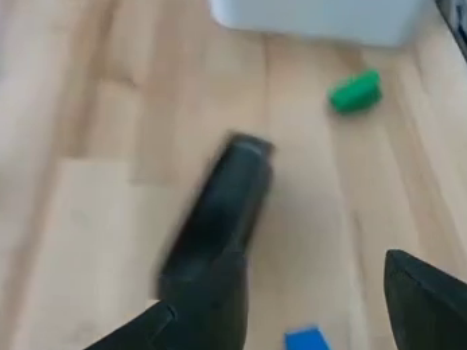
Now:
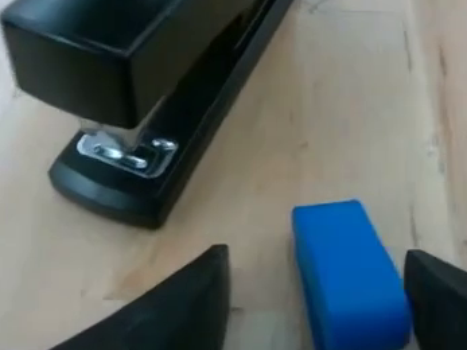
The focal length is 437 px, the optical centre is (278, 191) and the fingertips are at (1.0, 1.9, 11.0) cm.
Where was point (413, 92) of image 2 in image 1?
[342, 244]
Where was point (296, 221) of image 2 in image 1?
[287, 342]
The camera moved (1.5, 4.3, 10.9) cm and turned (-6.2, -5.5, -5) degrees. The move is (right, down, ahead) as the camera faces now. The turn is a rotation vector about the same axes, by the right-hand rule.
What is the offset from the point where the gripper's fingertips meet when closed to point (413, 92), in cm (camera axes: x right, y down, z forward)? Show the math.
Match in image 1: (342, 244)
Lens distortion: small
With the camera's turn undone = (342, 244) rotated by (6.2, 5.5, 5) degrees = (382, 204)
Parallax in y = 204 - 92 = 112 px
Pixels from centre = 204 - 191 = 13 px
Depth = (focal length * move down - pixels from centre * move ahead) / parallax = (437 * 4.3 - 13 * 10.9) / 112 = (1879.1 - 141.7) / 112 = 1737.4 / 112 = 15.5 cm
Right of the camera = (x - centre x) * depth / focal length = (413 - 278) * 15.5 / 437 = 4.8 cm
Down from the camera = (y - centre y) * depth / focal length = (92 - 191) * 15.5 / 437 = -3.5 cm
From the fingertips = (right, down, depth) - fingertips = (4.8, -3.5, 15.5) - (1.0, 1.9, 11.0) = (3.8, -5.4, 4.5) cm
Between the fingers? no
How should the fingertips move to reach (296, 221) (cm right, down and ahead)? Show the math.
Match in image 1: (287, 342)
Lens distortion: small
With the camera's turn undone = (287, 342) rotated by (6.2, 5.5, 5) degrees = (317, 293)
Parallax in y = 293 - 221 = 72 px
Pixels from centre = 293 - 191 = 102 px
Depth = (focal length * move down - pixels from centre * move ahead) / parallax = (437 * 4.3 - 102 * 10.9) / 72 = (1879.1 - 1111.8) / 72 = 767.3 / 72 = 10.7 cm
Right of the camera = (x - centre x) * depth / focal length = (296 - 278) * 10.7 / 437 = 0.4 cm
Down from the camera = (y - centre y) * depth / focal length = (221 - 191) * 10.7 / 437 = 0.7 cm
From the fingertips = (right, down, depth) - fingertips = (0.4, 0.7, 10.7) - (1.0, 1.9, 11.0) = (-0.6, -1.2, -0.3) cm
Between the fingers? maybe
